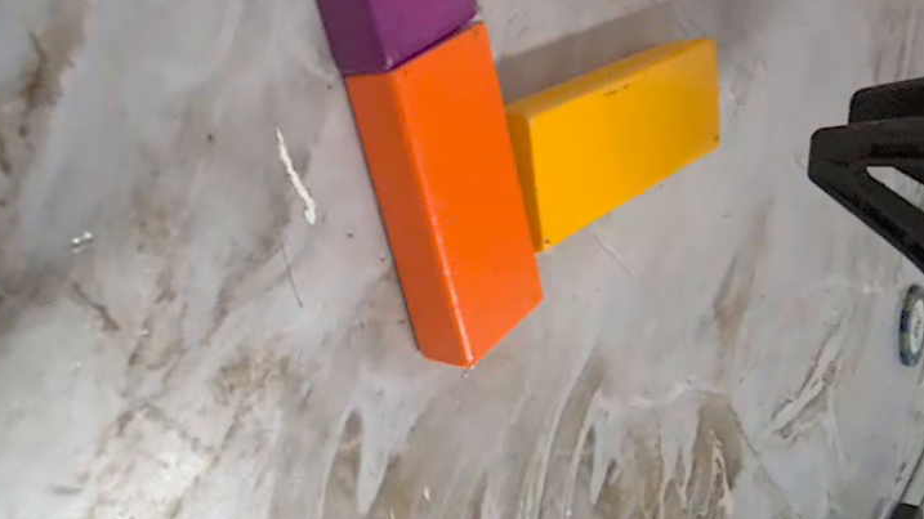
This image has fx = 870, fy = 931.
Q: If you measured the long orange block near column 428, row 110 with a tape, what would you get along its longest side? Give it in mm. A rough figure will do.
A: 59 mm
